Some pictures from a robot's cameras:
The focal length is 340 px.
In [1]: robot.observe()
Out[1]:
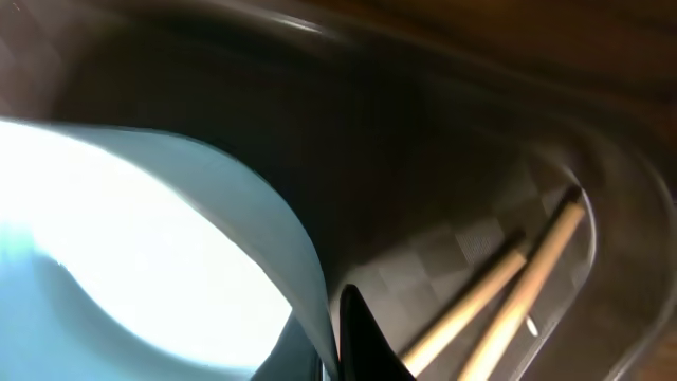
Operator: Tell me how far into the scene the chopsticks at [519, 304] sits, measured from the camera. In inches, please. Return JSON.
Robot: {"estimate_in": 4.1}
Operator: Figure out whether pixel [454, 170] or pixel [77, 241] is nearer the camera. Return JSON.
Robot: {"estimate": "pixel [454, 170]"}
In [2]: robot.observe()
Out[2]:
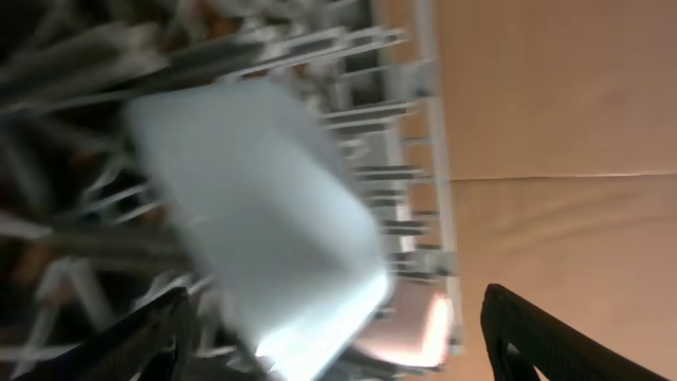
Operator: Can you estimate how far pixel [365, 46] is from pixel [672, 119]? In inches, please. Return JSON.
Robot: {"estimate_in": 12.7}
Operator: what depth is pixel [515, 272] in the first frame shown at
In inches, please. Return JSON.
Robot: {"estimate_in": 3.9}
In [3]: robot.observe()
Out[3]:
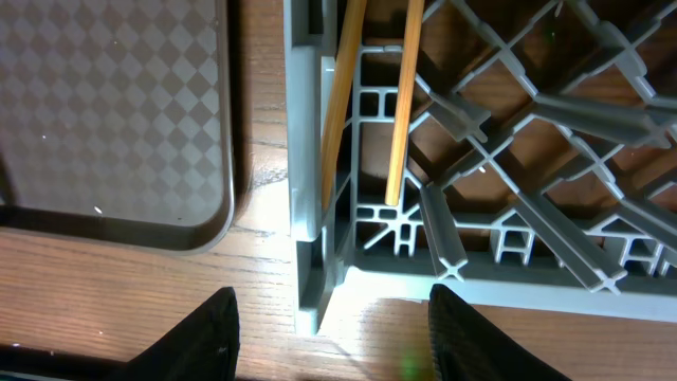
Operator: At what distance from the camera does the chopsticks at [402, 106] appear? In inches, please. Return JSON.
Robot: {"estimate_in": 7.0}
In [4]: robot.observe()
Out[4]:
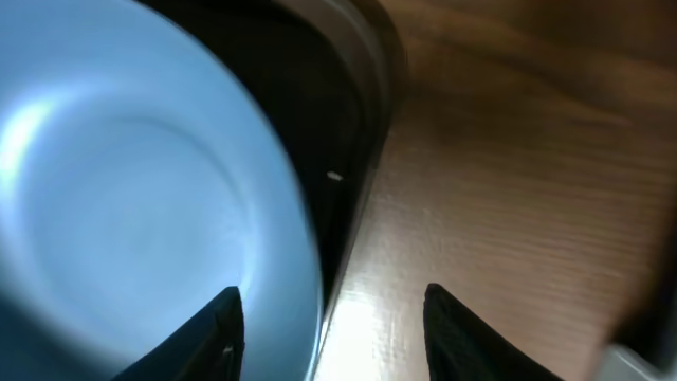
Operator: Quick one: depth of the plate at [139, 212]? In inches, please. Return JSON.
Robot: {"estimate_in": 6.5}
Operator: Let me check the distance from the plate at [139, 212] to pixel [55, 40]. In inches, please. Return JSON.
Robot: {"estimate_in": 3.3}
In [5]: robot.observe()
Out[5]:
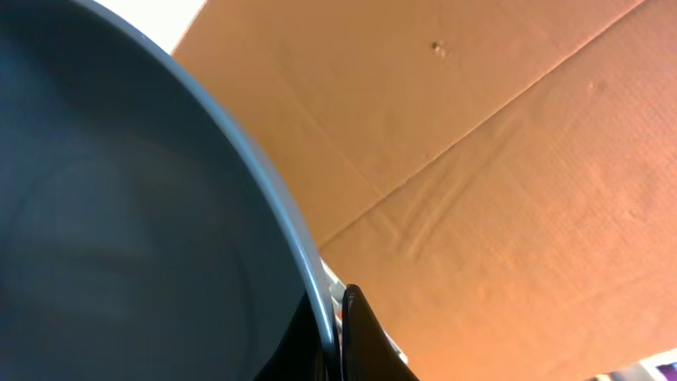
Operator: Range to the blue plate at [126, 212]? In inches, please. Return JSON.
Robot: {"estimate_in": 5.5}
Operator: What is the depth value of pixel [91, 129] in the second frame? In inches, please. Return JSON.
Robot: {"estimate_in": 5.5}
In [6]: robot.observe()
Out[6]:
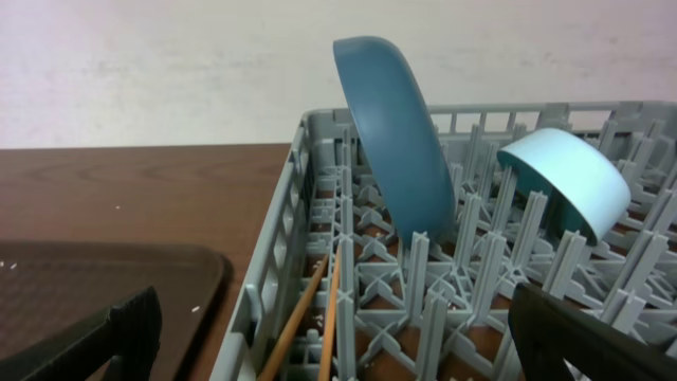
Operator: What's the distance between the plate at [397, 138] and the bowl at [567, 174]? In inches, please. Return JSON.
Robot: {"estimate_in": 5.9}
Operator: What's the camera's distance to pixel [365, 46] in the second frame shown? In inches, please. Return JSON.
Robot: {"estimate_in": 10.6}
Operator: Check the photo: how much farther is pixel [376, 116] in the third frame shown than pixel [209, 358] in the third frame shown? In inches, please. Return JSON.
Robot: {"estimate_in": 4.9}
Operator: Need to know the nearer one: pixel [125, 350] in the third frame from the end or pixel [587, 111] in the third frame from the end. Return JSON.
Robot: {"estimate": "pixel [587, 111] in the third frame from the end"}
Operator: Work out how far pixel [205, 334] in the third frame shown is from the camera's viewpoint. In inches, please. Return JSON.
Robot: {"estimate_in": 2.7}
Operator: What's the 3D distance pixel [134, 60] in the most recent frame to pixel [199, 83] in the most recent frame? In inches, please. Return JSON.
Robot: {"estimate_in": 4.2}
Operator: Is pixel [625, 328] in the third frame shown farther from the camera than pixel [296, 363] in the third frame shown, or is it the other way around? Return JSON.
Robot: {"estimate": "pixel [296, 363] in the third frame shown"}
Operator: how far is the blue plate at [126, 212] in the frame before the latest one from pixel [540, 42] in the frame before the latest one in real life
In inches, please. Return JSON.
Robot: {"estimate_in": 18.2}
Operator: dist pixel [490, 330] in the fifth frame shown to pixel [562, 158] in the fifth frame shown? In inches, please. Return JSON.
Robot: {"estimate_in": 11.2}
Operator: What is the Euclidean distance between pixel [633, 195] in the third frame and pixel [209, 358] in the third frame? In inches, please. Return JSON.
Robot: {"estimate_in": 8.7}
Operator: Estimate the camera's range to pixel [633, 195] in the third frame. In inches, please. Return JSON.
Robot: {"estimate_in": 7.2}
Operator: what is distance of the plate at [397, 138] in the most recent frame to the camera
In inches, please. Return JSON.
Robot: {"estimate_in": 8.9}
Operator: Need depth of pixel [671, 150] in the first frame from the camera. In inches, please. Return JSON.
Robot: {"estimate_in": 3.4}
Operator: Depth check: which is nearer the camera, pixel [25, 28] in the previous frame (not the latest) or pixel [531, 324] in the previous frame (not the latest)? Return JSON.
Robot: {"estimate": "pixel [25, 28] in the previous frame (not the latest)"}
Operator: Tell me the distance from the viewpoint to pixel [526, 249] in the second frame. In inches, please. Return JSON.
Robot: {"estimate_in": 17.7}
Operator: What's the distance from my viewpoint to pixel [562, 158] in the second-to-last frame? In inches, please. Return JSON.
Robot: {"estimate_in": 17.1}
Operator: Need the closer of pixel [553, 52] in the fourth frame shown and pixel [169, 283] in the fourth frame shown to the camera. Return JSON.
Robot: {"estimate": "pixel [553, 52] in the fourth frame shown"}
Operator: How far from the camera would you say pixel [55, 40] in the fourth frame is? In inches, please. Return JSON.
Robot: {"estimate_in": 5.9}
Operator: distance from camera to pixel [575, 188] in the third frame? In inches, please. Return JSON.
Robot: {"estimate_in": 7.8}
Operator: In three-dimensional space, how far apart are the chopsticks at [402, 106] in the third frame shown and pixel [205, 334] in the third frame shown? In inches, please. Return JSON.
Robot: {"estimate_in": 5.6}
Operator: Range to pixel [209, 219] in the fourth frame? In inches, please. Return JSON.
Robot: {"estimate_in": 6.3}
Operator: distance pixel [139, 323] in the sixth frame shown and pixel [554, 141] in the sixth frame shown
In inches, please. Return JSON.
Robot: {"estimate_in": 12.6}
